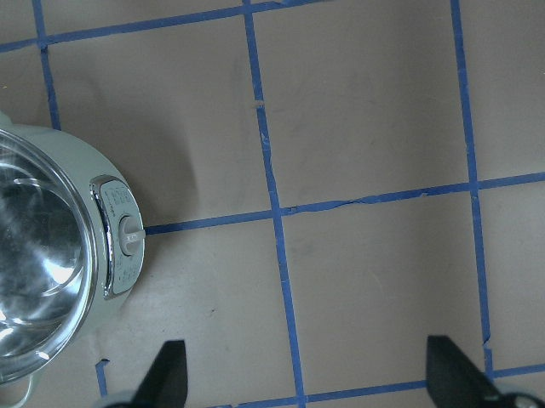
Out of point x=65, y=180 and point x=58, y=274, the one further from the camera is point x=58, y=274.
